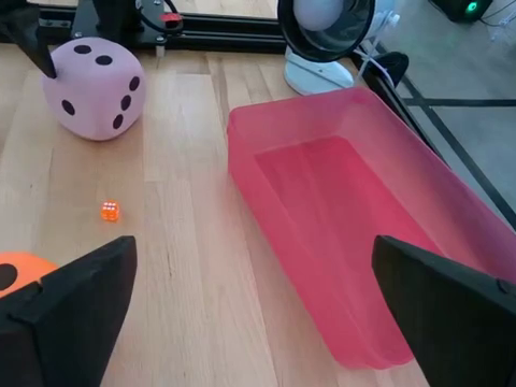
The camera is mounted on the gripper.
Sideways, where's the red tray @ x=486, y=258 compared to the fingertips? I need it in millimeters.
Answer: 233 millimeters right or so.
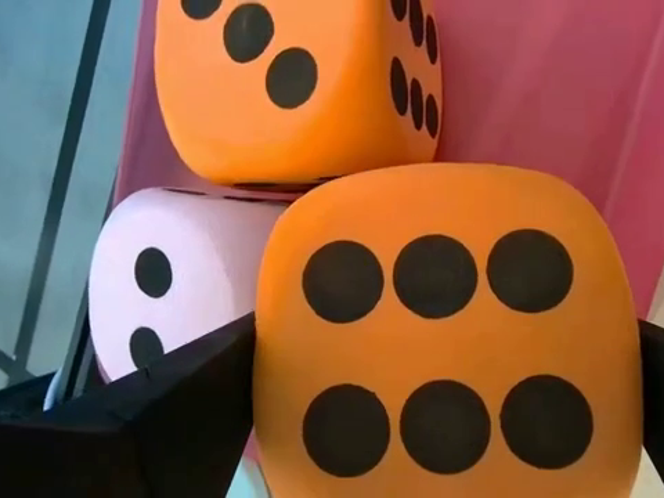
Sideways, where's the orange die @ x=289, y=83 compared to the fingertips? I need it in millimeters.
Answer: 38 millimeters left or so.
